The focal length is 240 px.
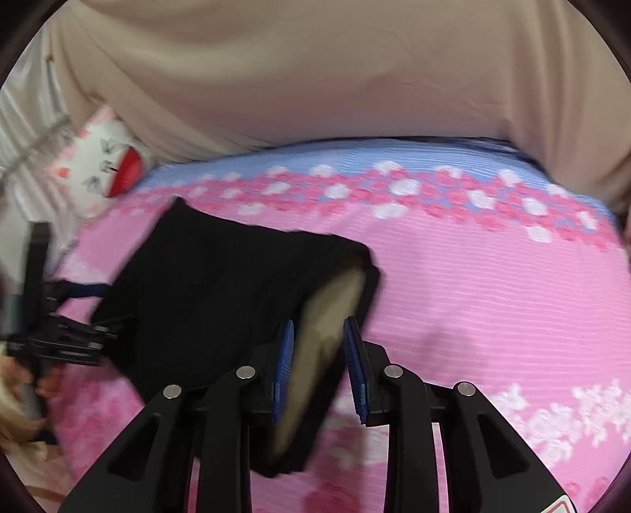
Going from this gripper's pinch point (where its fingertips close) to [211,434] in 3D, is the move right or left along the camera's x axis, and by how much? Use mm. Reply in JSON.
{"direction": "left", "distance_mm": 29}

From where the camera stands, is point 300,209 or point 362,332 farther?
point 300,209

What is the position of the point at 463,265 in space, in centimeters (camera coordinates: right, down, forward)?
(13.4, 0.0, 19.4)

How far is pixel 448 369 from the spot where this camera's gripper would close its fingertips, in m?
0.097

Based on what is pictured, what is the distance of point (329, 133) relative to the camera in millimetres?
364

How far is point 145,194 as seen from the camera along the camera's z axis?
559 millimetres

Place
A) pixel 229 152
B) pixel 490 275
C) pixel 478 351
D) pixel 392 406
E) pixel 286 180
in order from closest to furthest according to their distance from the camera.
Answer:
pixel 392 406 < pixel 478 351 < pixel 490 275 < pixel 286 180 < pixel 229 152

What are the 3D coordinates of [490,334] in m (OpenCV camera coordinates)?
(0.132, 0.053, 0.145)

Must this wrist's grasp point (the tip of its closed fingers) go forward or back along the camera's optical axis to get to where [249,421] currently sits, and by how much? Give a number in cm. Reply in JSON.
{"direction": "back", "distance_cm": 6.5}

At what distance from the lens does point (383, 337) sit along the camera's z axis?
0.555 ft

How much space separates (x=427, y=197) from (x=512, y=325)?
0.589ft

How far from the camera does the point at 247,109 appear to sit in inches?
12.88

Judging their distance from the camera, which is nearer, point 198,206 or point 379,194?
point 379,194

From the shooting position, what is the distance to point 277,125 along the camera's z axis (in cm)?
36.2

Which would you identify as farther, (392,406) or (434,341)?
(434,341)

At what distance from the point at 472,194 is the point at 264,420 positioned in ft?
1.035

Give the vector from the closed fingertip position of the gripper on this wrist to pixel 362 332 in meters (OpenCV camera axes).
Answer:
(0.033, 0.013, 0.045)

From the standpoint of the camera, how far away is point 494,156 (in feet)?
0.939

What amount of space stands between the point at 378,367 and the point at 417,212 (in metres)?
0.215

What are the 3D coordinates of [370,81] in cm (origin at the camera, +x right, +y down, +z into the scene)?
(6.9, -23.2, 24.0)

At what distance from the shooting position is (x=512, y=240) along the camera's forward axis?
197 mm

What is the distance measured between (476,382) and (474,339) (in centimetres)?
3.4

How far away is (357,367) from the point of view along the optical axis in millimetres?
82

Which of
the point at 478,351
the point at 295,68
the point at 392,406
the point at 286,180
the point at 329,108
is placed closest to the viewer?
the point at 392,406

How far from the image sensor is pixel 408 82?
226 millimetres

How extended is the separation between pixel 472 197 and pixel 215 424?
0.321 metres

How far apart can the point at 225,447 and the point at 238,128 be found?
0.473 metres
